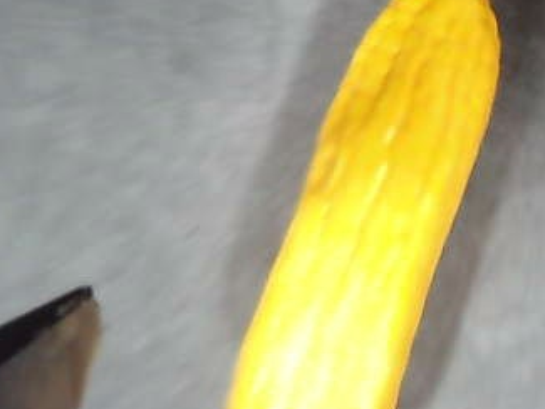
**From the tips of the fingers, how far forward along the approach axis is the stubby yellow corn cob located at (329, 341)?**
That'd be 1.1 inches.

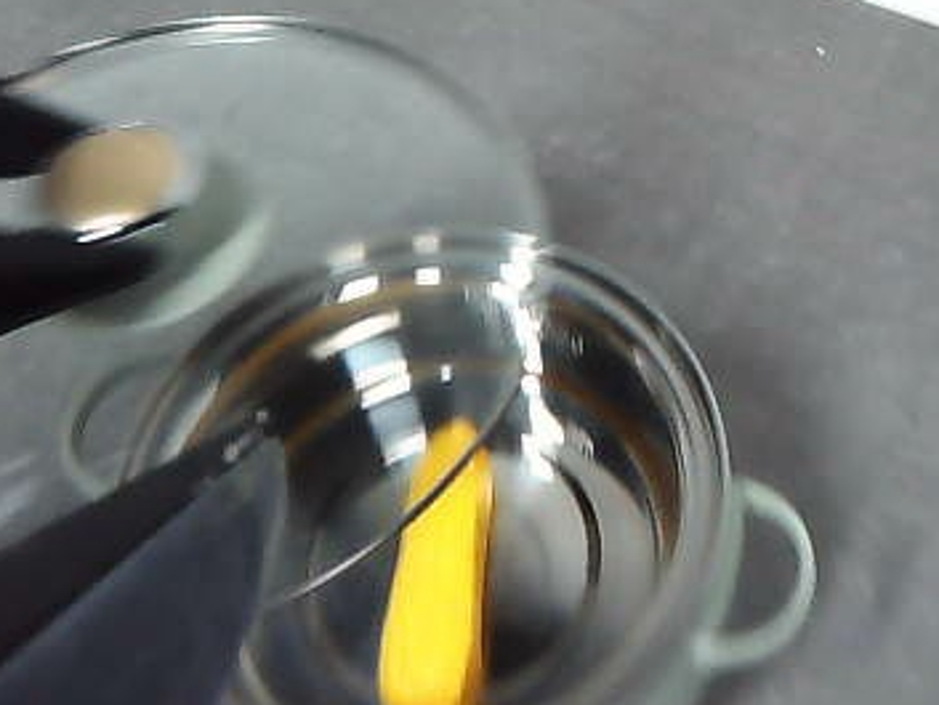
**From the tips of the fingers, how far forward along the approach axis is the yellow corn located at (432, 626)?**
That'd be 10.4 inches.

